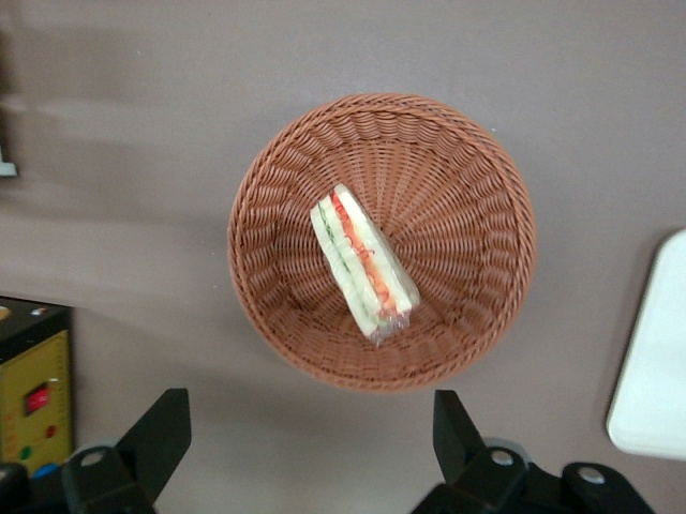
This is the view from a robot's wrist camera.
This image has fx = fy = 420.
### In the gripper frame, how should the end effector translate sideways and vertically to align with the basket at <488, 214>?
Right: 15.6 cm, up: 5.7 cm.

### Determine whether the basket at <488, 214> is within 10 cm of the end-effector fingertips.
No.

